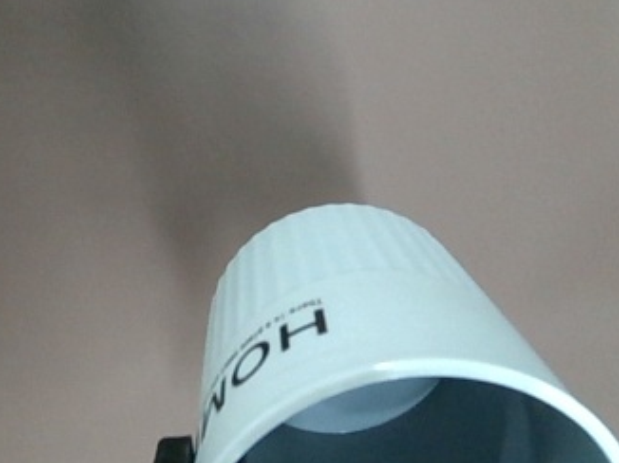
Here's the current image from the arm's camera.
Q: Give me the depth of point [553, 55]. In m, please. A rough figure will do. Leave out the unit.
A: 0.33
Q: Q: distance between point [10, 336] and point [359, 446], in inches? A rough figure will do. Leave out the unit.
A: 7
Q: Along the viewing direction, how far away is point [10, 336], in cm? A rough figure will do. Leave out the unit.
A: 31
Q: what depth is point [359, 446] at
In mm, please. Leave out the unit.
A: 229
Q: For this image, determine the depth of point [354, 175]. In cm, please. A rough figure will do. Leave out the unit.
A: 32
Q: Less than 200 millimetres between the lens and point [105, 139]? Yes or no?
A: No.
